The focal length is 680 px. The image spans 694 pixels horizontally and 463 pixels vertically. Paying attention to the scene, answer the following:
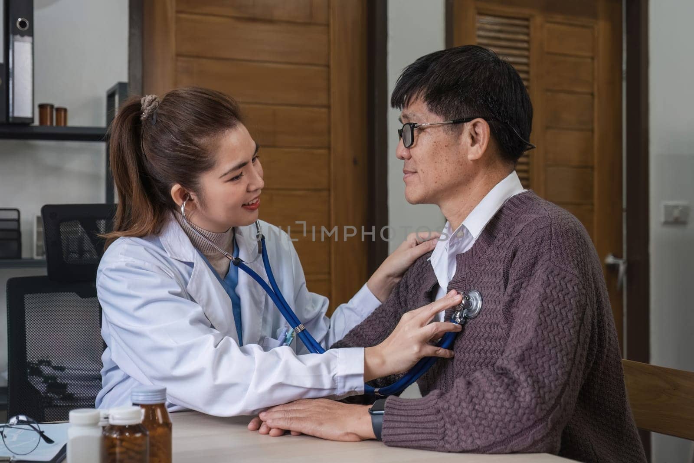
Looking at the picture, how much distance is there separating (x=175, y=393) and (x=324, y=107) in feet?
6.11

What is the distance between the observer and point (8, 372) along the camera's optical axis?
1.70 meters

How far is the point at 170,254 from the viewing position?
4.72 feet

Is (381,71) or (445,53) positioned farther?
(381,71)

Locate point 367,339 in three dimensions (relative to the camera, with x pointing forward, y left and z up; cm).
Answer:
(160, -5, -25)

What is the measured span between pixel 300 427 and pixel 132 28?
1.92 m

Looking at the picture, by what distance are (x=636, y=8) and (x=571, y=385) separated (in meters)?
2.75

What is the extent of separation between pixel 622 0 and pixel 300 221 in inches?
76.6

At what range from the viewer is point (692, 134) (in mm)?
3256

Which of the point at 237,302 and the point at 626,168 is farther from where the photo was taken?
the point at 626,168

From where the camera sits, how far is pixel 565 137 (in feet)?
10.7

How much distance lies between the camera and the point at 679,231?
328 cm

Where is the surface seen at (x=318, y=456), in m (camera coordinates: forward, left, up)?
(1.04, 0.04, -0.34)

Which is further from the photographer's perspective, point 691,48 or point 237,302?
point 691,48

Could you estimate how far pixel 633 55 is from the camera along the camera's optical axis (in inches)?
129

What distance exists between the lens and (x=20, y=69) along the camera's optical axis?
7.07ft

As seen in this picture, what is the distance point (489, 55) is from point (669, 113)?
2.21 metres

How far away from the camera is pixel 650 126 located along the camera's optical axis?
10.7ft

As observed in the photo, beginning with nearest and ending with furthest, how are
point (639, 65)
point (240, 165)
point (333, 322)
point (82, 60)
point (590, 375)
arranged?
point (590, 375) → point (240, 165) → point (333, 322) → point (82, 60) → point (639, 65)

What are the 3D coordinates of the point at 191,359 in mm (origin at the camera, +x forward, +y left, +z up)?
(1214, 276, -226)

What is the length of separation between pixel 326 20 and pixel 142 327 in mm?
1981

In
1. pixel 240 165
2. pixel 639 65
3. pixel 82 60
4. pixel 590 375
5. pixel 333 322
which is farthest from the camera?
pixel 639 65

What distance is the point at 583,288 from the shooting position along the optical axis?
113cm
